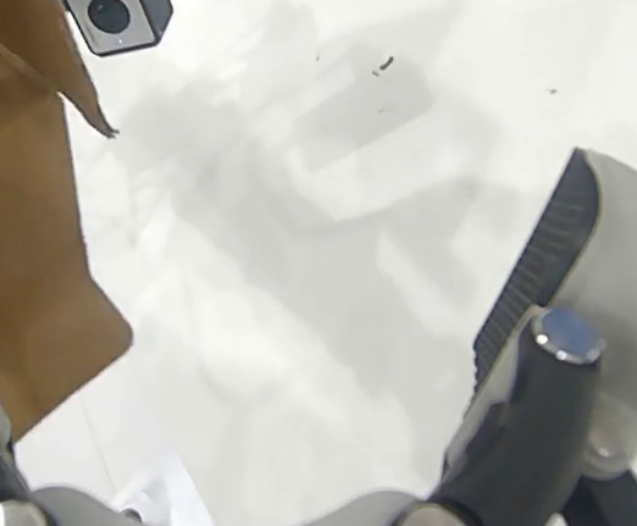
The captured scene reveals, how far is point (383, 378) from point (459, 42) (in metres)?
0.144

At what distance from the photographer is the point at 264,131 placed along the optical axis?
1.022ft

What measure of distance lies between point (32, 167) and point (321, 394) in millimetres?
167

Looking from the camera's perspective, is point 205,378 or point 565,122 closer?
point 565,122

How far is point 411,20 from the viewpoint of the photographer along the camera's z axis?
0.897 feet

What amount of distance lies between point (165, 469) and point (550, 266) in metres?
0.253

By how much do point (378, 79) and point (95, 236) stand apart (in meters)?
0.214

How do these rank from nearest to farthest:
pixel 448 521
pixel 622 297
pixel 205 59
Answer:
pixel 448 521 < pixel 622 297 < pixel 205 59

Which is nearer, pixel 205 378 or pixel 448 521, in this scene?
pixel 448 521

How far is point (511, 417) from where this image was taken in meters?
0.074

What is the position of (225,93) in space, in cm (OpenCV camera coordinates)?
(-5.0, -9.9, 33.6)

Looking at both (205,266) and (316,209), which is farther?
(205,266)

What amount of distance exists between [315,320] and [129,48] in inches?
5.64

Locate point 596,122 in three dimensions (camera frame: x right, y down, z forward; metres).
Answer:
(0.099, -0.050, 0.221)

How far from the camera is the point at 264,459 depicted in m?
0.270

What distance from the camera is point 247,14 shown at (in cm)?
34.0

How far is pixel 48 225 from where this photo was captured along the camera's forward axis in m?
0.136

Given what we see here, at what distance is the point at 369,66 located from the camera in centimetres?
28.1

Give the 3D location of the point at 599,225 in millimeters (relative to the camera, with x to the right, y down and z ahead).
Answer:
(39, -6, 89)

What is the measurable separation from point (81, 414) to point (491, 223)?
9.90 inches

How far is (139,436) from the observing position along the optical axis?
31.4 centimetres

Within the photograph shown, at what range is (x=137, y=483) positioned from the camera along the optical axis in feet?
1.008

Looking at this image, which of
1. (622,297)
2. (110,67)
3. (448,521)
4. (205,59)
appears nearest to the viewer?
(448,521)
